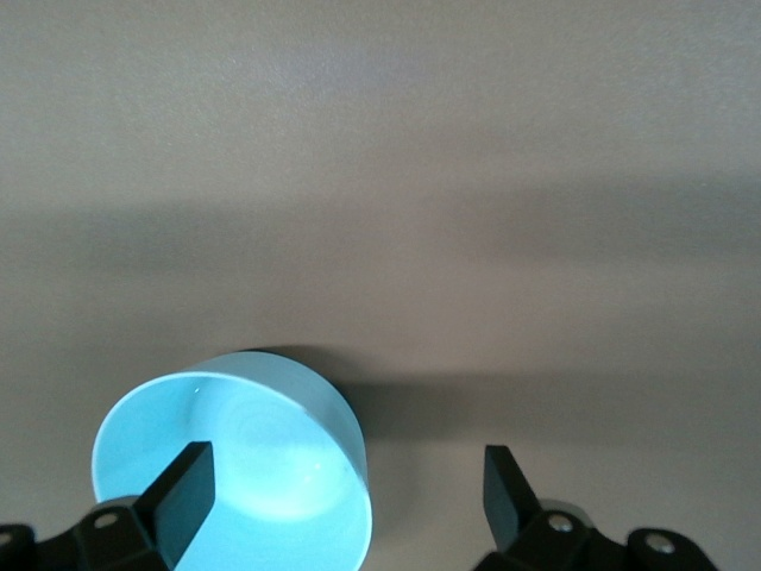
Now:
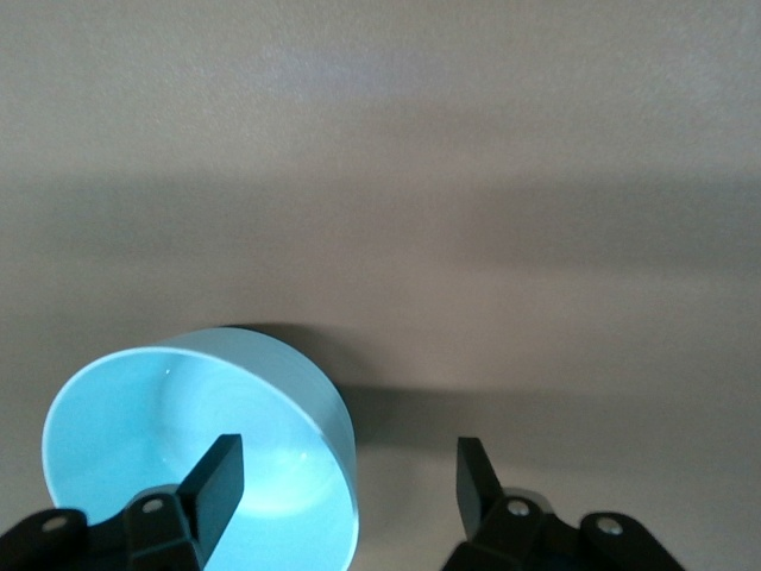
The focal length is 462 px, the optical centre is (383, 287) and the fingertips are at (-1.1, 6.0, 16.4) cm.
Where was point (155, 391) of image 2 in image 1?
[186, 414]
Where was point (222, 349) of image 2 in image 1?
[242, 370]
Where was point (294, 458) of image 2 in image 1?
[310, 466]
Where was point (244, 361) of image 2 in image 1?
[261, 378]
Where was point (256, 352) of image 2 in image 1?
[273, 371]
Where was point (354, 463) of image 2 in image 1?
[367, 464]
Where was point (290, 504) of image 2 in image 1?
[308, 509]
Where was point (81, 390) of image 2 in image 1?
[120, 419]
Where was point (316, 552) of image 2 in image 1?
[333, 552]
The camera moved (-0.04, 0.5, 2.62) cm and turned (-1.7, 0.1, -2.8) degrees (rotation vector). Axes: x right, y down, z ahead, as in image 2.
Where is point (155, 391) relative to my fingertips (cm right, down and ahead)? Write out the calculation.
In image 1: (186, 414)
Lens distortion: small
Without the rotation = (186, 414) rotated by (1.7, -0.1, 2.8) degrees = (181, 390)
Parallax in x = 181 − 155 = 26 px
Pixels from centre = 181 − 383 = -202 px
Depth = (focal length × move right − pixels from centre × move ahead) ÷ parallax = (462 × (-0.04) − (-202) × 2.62) ÷ 26 = (-18.48 − (-529.24)) ÷ 26 = 510.76 ÷ 26 = 19.6 cm
Right of the camera ≈ -9.8 cm
Down from the camera ≈ 4.5 cm
From the fingertips = (right, down, depth) − fingertips = (-9.8, 4.5, 19.6) − (-1.1, 6.0, 16.4) = (-8.7, -1.5, 3.2) cm
Is that point where the fingertips would close? no
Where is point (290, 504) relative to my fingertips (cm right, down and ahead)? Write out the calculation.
In image 1: (308, 509)
Lens distortion: small
Without the rotation = (308, 509) rotated by (1.7, -0.1, 2.8) degrees = (298, 489)
Parallax in y = 489 − 504 = -15 px
Pixels from centre = 489 − 287 = 202 px
Depth = (focal length × move down − pixels from centre × move ahead) ÷ parallax = (462 × 0.5 − 202 × 2.62) ÷ (-15) = (231 − 529.24) ÷ (-15) = -298.24 ÷ (-15) = 19.9 cm
Right of the camera ≈ -4.0 cm
Down from the camera ≈ 9.5 cm
From the fingertips = (right, down, depth) − fingertips = (-4.0, 9.5, 19.9) − (-1.1, 6.0, 16.4) = (-2.9, 3.5, 3.5) cm
Is that point where the fingertips would close? no
